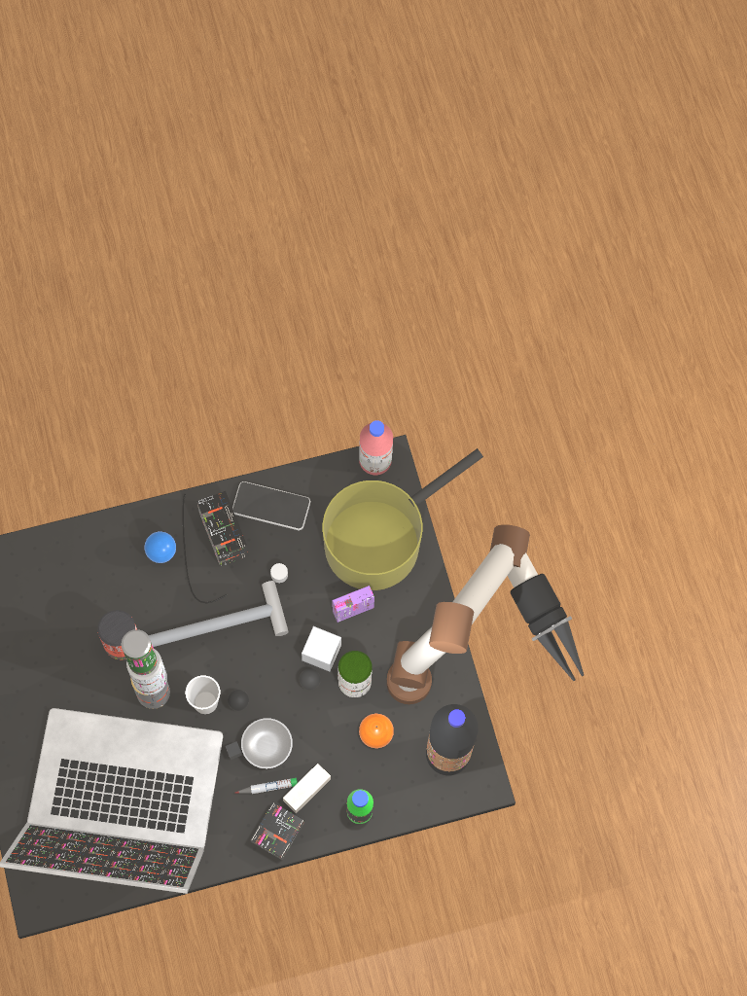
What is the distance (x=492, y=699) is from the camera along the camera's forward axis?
4677 millimetres

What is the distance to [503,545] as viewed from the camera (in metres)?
3.575

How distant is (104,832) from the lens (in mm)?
3720

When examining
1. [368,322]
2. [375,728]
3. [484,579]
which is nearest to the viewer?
[484,579]

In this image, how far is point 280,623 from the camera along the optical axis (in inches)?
151.63

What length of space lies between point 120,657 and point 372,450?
2.135ft

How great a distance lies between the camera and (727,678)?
4705mm

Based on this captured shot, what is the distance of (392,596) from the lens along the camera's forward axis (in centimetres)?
390.2

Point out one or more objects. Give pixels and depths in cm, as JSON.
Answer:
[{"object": "box", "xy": [277, 831], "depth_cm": 370.9}, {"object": "can", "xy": [355, 673], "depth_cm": 372.1}]

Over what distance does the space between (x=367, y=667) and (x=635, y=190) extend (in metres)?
1.975

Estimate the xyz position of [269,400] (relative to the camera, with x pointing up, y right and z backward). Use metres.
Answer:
(0.251, -0.266, -4.934)

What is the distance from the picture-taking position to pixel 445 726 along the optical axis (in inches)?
139.00

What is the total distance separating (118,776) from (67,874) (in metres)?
0.291

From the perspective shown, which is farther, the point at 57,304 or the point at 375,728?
the point at 57,304

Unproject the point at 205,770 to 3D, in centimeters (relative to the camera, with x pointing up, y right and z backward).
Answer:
(-53.5, -32.9, -376.3)

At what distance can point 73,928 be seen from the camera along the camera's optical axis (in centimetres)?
447.8

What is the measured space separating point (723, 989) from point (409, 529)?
1399mm

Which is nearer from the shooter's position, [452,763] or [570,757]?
[452,763]
